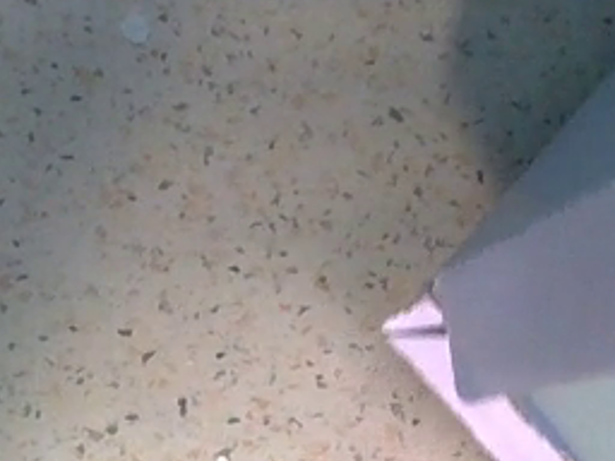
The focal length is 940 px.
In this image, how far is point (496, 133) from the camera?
266 mm

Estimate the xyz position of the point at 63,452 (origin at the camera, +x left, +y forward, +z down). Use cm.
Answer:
(5.5, 20.9, 5.0)

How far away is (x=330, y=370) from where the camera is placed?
234 millimetres

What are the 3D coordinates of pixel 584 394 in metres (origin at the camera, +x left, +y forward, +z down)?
(-0.074, 0.250, 0.044)

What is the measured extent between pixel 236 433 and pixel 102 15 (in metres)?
0.11

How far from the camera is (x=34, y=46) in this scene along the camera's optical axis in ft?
0.74

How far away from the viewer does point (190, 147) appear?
0.23 m

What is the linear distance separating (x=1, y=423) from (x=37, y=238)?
43 mm

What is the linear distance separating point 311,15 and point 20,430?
130mm

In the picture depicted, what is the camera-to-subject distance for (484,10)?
27.4 cm

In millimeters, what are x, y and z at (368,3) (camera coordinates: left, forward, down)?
(-17, 261, -63)

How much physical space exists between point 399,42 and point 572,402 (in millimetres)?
109

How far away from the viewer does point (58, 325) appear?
214mm

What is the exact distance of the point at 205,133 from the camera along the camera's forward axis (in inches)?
9.31

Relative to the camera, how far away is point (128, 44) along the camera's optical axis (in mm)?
235

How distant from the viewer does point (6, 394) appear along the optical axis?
20.7 cm
